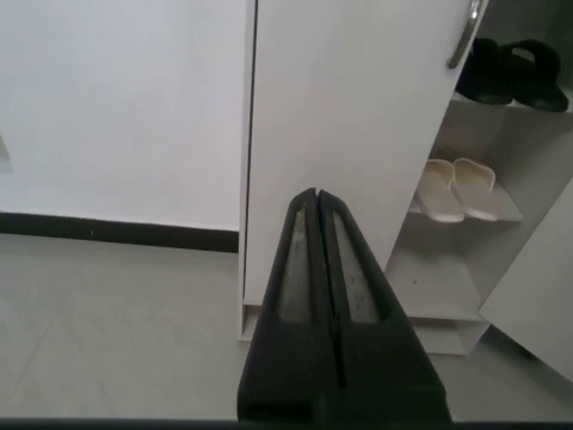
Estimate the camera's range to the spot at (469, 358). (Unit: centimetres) 84.1 centimetres
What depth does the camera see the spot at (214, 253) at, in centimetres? 95.4 centimetres
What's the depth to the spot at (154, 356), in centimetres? 76.4 centimetres
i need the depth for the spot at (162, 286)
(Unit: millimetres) 882 millimetres
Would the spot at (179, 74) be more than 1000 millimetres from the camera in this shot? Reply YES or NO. NO
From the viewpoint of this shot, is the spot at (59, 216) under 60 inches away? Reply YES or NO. YES
